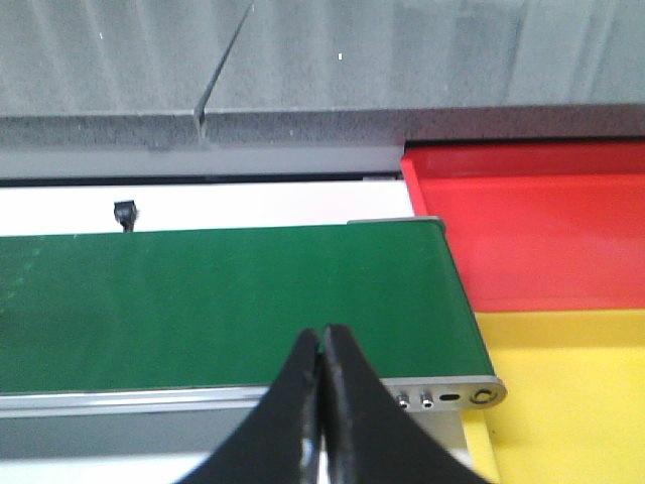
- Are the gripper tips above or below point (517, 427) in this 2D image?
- above
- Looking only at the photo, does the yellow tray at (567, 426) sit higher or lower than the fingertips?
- lower
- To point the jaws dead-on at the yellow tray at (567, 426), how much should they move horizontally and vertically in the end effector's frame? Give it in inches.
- 6.3 in right, 6.6 in down
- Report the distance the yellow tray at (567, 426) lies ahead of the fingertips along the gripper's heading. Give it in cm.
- 16.9 cm
